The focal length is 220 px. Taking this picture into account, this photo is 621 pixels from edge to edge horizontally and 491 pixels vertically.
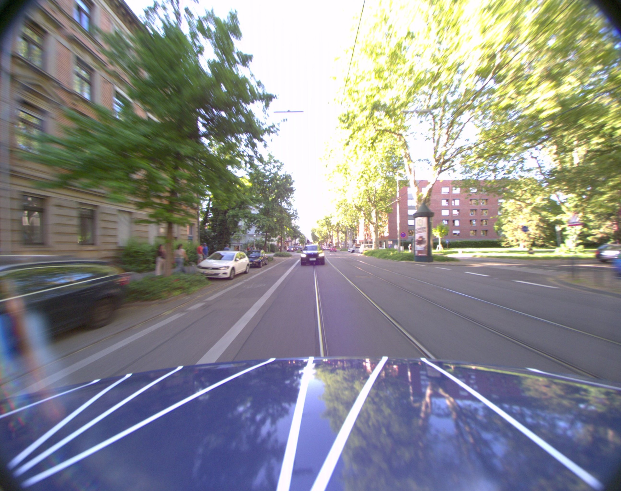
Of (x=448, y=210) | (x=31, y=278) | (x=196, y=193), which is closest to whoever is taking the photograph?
(x=31, y=278)

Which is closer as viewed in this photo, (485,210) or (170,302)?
(170,302)

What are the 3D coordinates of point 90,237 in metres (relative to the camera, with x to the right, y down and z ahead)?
(-11.29, -0.53, 11.12)

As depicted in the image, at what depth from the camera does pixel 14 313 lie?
3.19 m

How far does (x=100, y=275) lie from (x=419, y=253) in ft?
66.4

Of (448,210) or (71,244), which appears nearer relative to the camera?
(71,244)

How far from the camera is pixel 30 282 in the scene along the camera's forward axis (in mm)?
3519

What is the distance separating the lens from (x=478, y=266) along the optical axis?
16.4 m

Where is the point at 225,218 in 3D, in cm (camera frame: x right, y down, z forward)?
(-882, -301, 2227)

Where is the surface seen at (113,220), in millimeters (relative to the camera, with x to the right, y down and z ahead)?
(-10741, -1497, 11816)

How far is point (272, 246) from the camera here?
50970 millimetres

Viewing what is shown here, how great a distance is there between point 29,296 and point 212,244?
22.0 meters

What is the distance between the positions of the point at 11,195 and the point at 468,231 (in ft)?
262

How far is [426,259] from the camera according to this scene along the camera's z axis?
18923mm

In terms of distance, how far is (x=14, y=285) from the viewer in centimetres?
334

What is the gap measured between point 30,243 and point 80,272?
7778 millimetres

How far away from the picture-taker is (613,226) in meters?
38.1

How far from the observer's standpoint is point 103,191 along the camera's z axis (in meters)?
5.11

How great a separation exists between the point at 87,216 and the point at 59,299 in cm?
1077

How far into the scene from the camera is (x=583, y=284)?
27.7ft

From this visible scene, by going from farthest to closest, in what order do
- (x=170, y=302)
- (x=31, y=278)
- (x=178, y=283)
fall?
1. (x=178, y=283)
2. (x=170, y=302)
3. (x=31, y=278)

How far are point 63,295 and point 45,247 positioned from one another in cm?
842

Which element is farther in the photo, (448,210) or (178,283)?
(448,210)
